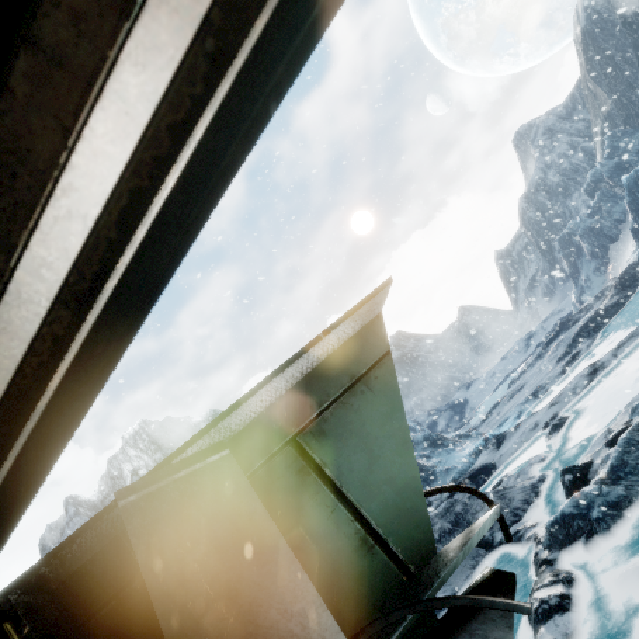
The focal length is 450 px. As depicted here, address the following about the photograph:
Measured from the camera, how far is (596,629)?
610 centimetres

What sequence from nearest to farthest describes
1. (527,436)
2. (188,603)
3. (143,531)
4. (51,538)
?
(188,603)
(143,531)
(527,436)
(51,538)

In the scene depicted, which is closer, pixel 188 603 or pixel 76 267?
pixel 76 267

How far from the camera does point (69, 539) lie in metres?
0.94

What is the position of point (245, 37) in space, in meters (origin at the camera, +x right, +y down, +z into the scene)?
(-0.08, -0.28, 0.49)

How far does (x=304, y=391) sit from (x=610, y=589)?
7.83 metres

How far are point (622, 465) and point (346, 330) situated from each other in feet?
32.2

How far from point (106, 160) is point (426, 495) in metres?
1.21

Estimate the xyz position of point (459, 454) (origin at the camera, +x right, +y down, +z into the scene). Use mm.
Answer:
(8532, 8372, 26898)

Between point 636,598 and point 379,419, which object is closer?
point 379,419

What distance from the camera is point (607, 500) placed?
26.8 ft

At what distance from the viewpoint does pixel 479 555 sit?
38.4ft

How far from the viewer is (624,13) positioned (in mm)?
54313

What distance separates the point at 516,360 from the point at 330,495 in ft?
255

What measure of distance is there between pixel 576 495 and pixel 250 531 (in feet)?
33.1

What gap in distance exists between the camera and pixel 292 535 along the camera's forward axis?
1.14 meters

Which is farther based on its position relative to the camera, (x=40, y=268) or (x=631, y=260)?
(x=631, y=260)

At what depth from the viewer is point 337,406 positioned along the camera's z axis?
1342 mm

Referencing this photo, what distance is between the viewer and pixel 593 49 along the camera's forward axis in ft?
189

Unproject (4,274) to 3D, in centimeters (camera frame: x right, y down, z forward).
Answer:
(-37, -5, 53)

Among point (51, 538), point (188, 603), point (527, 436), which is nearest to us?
point (188, 603)

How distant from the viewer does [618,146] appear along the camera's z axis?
177 feet

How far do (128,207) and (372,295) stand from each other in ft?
3.05
